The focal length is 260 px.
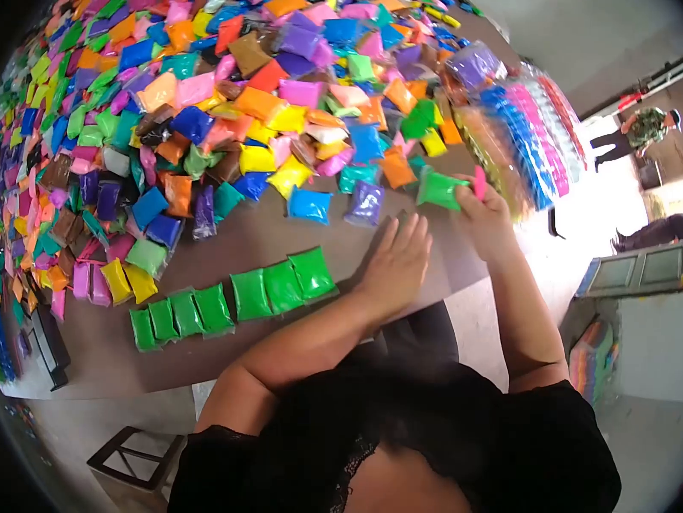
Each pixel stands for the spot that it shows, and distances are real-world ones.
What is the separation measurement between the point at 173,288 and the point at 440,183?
411mm

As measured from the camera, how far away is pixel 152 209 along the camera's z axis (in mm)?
318

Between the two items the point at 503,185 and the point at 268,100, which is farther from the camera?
the point at 503,185

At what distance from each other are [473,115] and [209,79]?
1.555 feet

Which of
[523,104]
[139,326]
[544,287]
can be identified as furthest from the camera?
[544,287]

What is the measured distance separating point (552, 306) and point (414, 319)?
145.0 cm

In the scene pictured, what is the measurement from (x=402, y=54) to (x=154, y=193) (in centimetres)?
51.3

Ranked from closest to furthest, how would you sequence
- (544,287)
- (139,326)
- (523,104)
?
(139,326) < (523,104) < (544,287)

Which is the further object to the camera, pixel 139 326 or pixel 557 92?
pixel 557 92

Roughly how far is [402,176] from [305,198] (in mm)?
160

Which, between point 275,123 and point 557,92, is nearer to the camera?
point 275,123

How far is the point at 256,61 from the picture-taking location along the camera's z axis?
303mm

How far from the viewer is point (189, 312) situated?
0.33 metres

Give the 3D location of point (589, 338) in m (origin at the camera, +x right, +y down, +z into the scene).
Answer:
(1.767, 0.624, 1.176)

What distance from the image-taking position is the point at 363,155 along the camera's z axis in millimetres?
394

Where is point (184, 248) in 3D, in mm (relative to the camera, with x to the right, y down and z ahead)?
(-242, -11, 353)

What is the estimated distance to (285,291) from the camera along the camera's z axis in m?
0.37

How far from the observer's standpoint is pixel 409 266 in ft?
1.21

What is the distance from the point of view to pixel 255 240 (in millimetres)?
374

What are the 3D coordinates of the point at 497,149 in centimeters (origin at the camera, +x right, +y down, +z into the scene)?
(29.8, -20.6, 41.1)

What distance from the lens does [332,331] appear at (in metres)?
0.34

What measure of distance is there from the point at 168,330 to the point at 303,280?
0.23 metres

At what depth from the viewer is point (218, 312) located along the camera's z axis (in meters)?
0.34
